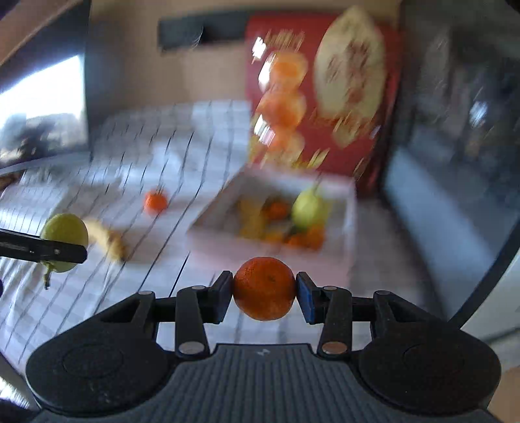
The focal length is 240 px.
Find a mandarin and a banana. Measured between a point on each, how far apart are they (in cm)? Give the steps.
Mandarin: pixel (264, 288), depth ~ 11.1 cm
Banana: pixel (109, 239), depth ~ 31.8 cm
Gap in the image plane ~ 23.7 cm
Depth gap = 31.8 - 11.1 = 20.7 cm
Straight-line distance = sqrt(gap in the image plane**2 + depth gap**2) = sqrt(23.7**2 + 20.7**2) = 31.5 cm
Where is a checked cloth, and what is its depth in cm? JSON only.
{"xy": [182, 163], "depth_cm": 49.9}
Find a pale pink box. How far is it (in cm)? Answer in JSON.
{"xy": [349, 208], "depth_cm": 34.1}
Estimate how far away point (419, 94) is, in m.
0.351
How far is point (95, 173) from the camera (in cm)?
53.7
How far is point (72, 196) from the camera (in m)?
0.420
